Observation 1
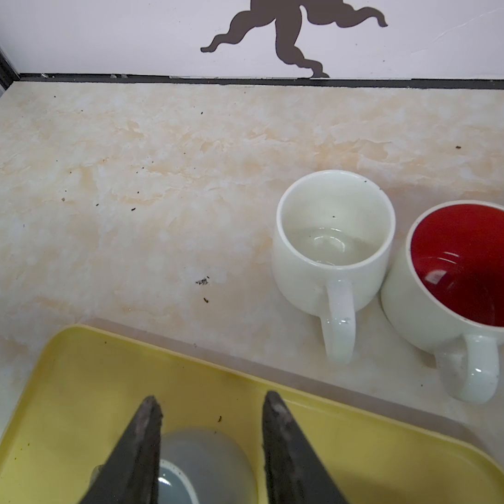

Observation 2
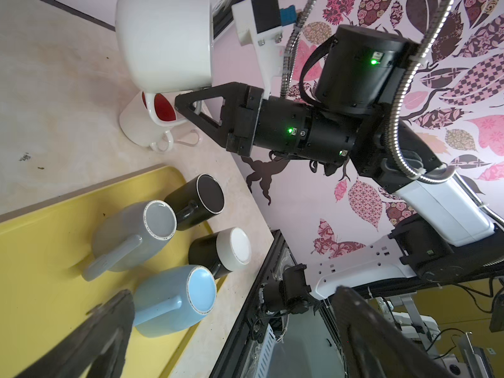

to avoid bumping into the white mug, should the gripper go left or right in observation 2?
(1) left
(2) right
(2)
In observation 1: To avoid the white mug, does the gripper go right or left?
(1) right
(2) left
(2)
